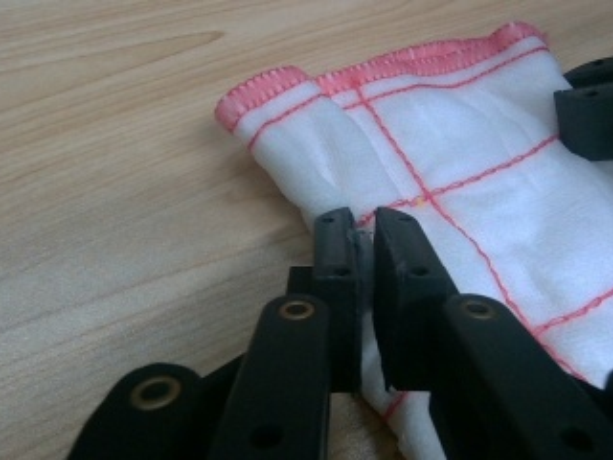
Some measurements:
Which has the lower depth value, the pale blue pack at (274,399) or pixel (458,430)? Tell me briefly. I can't find the pale blue pack in this picture.
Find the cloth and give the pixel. (493,173)
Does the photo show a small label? no
